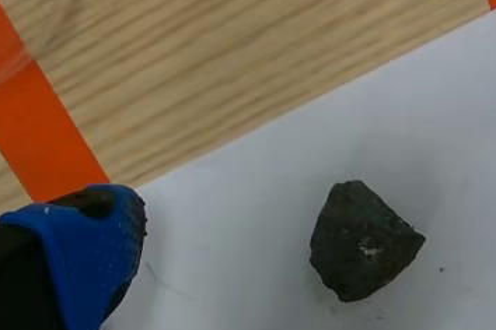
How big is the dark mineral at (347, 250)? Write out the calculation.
Physical size ≈ 2.2 cm
Edge pixels: (321, 279), (388, 206)
Apparent size = sqrt((388 - 321)^2 + (279 - 206)^2) = 99 px
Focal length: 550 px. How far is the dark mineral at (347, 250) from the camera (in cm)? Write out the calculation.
Depth = focal length * physical size / apparent size = 550 * 2.2 / 99 = 12.2 cm
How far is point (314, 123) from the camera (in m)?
0.127
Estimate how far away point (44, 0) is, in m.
0.120
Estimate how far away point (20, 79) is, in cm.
12.5
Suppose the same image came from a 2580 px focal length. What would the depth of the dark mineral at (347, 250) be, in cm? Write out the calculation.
Depth = focal length * physical size / apparent size = 2580 * 2.2 / 99 = 57.3 cm
